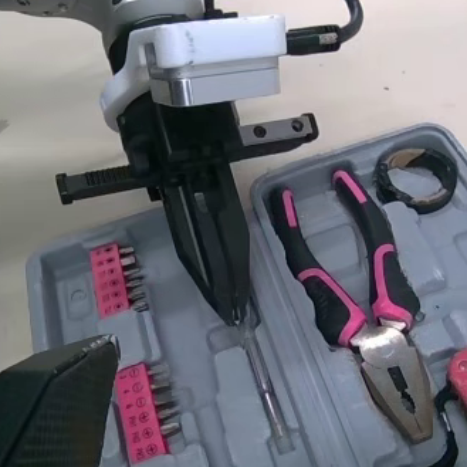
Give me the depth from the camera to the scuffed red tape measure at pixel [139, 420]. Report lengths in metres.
0.251 m
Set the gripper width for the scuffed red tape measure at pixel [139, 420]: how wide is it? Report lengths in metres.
0.017 m
